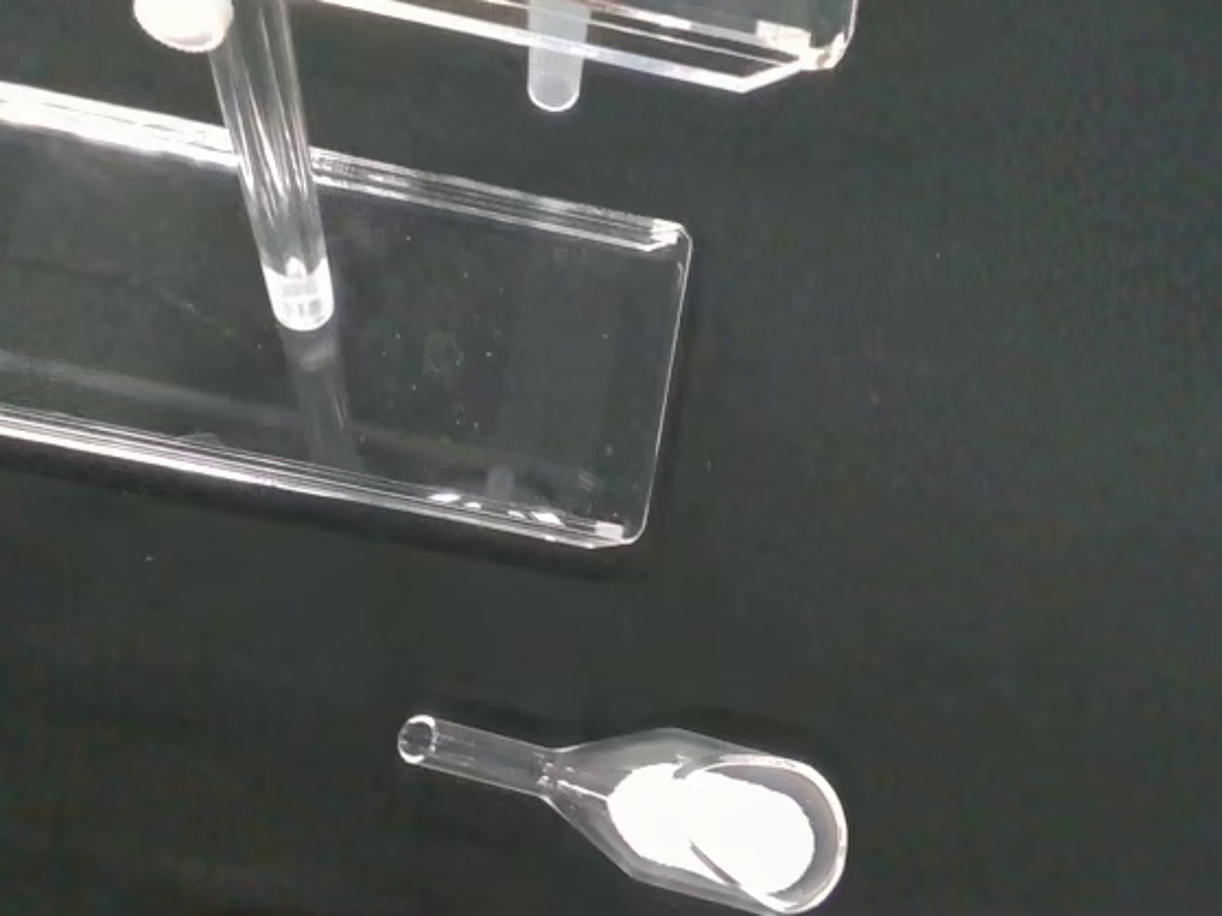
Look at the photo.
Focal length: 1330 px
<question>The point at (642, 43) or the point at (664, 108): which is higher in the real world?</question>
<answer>The point at (642, 43).</answer>
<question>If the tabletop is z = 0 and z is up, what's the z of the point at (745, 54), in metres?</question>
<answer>Approximately 0.183 m.</answer>
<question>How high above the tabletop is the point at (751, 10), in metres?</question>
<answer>Approximately 0.186 m.</answer>
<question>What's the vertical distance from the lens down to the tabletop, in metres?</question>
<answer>Approximately 0.328 m.</answer>
